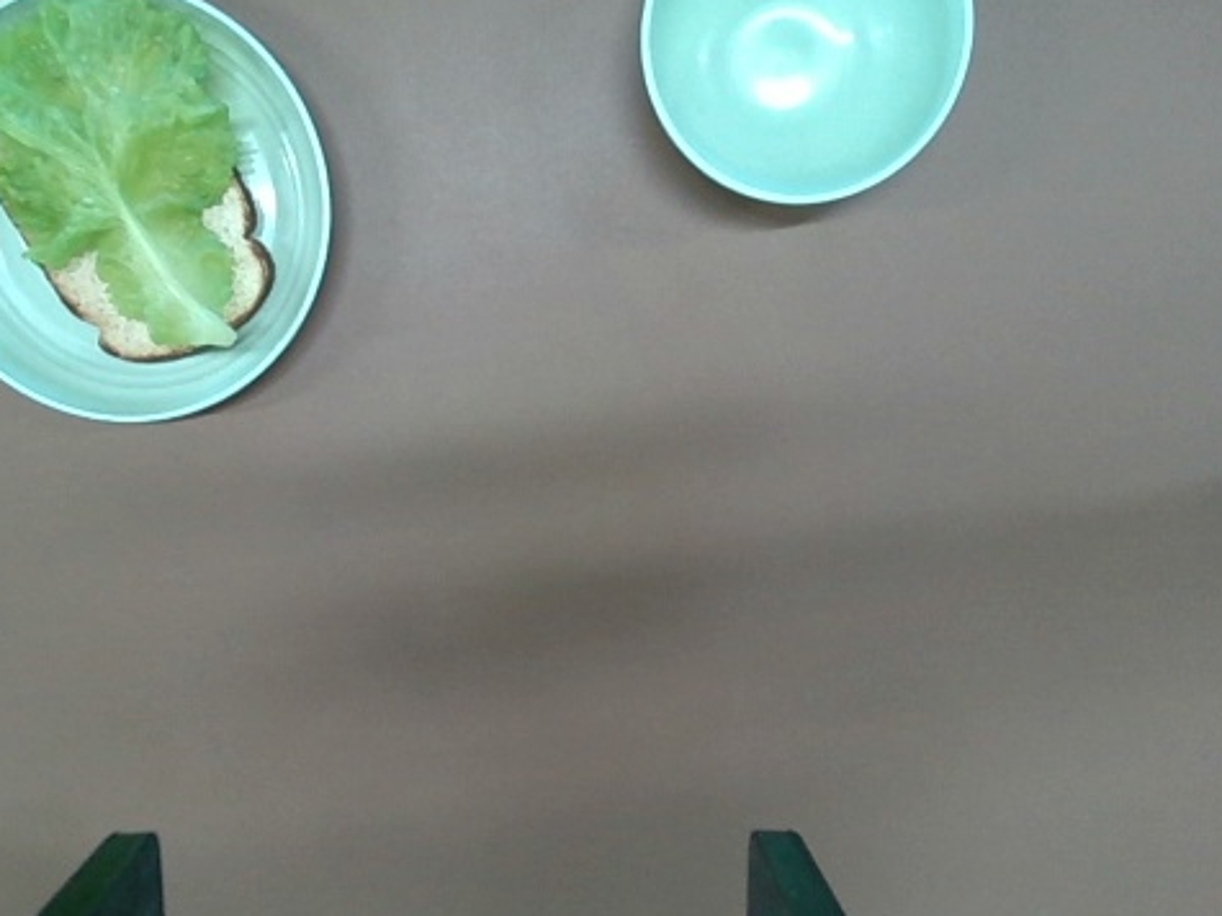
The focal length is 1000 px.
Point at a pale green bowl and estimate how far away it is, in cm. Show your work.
Pixel: (806, 39)
Edges: (641, 30), (971, 30)
Span in pixels = 971 - 641 = 330 px
Real span ~ 13.5 cm
Distance from the camera = focal length * real span / span in pixels = 1000 * 13.5 / 330 = 40.9 cm
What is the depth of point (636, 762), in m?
0.527
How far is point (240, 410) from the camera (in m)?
0.497
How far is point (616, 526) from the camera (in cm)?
50.3
